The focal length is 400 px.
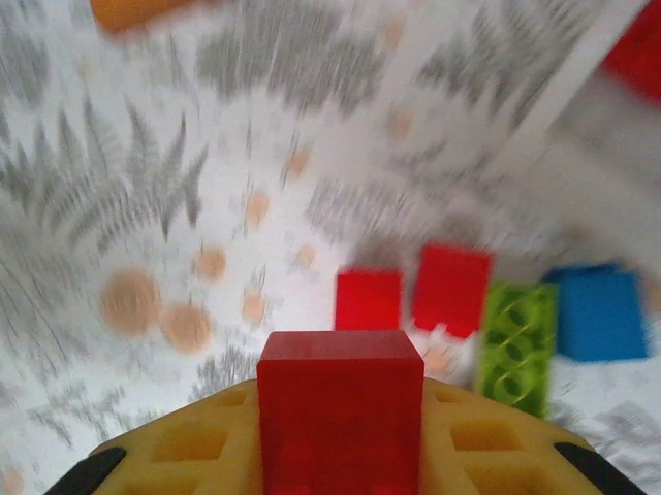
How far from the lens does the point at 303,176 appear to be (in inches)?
9.28

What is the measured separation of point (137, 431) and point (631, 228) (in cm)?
19.7

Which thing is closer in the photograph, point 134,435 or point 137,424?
point 134,435

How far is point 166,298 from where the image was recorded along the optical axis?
240 millimetres

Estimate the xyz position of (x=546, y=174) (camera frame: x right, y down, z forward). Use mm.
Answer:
(96, -33, 180)

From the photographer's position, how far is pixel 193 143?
24.9 cm

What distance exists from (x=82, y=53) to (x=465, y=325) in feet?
0.979

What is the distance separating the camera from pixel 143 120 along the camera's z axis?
257 mm

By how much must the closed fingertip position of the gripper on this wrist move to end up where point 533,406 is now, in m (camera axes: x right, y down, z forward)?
(0.090, 0.037, 0.089)

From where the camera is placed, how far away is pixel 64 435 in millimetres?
241

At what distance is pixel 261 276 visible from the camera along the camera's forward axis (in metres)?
0.233

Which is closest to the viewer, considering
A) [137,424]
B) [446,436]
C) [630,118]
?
[446,436]

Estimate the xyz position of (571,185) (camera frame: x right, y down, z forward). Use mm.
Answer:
(105, -28, 177)

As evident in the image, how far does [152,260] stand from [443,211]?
0.174m

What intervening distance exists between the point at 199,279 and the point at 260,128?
0.098 m

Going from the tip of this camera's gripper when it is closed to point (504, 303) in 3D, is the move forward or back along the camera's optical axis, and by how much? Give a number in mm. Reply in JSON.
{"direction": "forward", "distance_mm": 98}

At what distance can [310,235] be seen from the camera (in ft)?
0.758

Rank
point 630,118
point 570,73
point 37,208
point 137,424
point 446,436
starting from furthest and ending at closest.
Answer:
point 37,208, point 137,424, point 630,118, point 570,73, point 446,436

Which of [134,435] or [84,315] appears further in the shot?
[84,315]

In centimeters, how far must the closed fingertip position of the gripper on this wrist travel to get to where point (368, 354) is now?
2.5

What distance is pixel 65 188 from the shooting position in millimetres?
260

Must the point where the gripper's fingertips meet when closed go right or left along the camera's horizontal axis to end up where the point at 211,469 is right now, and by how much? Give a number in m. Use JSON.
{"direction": "left", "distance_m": 0.019}

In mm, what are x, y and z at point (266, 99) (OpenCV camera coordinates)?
(-41, -90, 245)

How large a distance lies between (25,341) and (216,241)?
0.463ft

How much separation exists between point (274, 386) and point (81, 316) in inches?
9.01

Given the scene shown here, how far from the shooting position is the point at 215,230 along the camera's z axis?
0.240 metres

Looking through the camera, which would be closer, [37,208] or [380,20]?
[380,20]
